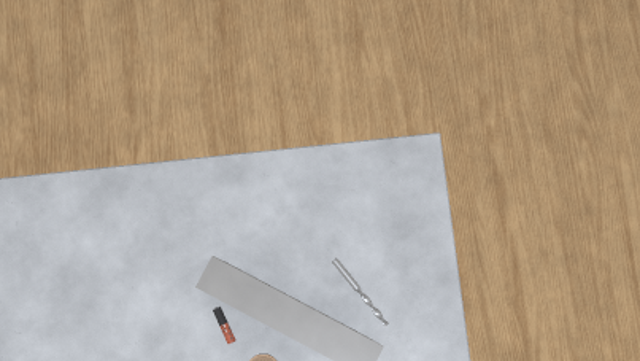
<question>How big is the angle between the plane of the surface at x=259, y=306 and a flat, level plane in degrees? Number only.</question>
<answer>0</answer>
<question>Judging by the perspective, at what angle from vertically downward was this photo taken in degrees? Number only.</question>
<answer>9</answer>
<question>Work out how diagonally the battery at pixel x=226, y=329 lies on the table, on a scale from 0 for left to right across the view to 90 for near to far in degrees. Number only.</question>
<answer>64</answer>
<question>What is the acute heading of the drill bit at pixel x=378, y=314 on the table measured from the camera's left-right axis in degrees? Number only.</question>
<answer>51</answer>
